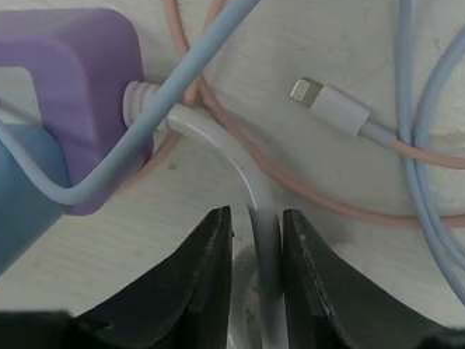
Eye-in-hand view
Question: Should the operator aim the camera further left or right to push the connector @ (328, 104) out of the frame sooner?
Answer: left

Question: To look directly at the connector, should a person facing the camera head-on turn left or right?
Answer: left

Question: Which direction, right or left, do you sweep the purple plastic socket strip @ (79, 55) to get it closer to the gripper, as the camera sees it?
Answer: right

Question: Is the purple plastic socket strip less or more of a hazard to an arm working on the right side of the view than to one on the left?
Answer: less

